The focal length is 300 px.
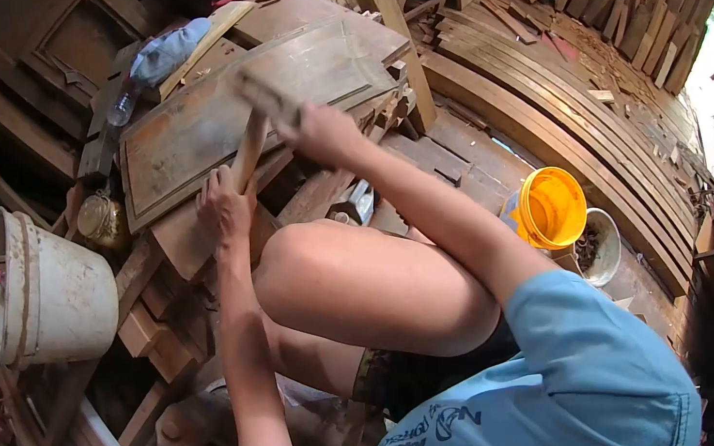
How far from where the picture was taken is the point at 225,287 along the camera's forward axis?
390 mm

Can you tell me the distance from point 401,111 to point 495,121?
0.634 m

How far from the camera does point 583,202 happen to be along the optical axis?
0.791 m

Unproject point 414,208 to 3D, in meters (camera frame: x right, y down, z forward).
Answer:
(0.065, -0.016, 0.337)

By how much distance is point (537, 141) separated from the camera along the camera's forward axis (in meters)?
1.132

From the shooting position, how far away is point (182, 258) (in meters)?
0.445

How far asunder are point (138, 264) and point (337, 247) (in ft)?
1.605

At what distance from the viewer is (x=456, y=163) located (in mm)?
1207

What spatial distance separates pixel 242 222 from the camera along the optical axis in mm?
422

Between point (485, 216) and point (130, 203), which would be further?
point (130, 203)

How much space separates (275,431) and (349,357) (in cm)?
21.0

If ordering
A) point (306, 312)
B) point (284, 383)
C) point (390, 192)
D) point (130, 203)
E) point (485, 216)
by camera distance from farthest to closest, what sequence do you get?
point (284, 383) → point (130, 203) → point (390, 192) → point (485, 216) → point (306, 312)

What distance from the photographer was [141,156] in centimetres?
48.3

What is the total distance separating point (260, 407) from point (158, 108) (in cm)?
62.0

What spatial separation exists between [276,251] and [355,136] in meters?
0.193

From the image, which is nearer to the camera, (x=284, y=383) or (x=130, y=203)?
(x=130, y=203)

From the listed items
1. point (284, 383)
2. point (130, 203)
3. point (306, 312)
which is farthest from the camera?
point (284, 383)

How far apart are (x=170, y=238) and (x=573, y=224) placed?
1.161 metres

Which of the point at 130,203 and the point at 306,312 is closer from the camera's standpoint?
the point at 306,312

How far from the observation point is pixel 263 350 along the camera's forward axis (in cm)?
36.8

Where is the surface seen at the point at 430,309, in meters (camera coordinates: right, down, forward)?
(0.070, 0.081, 0.268)

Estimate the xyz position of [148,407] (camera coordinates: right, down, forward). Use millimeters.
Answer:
(-547, 506, 541)

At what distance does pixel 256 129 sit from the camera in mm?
451
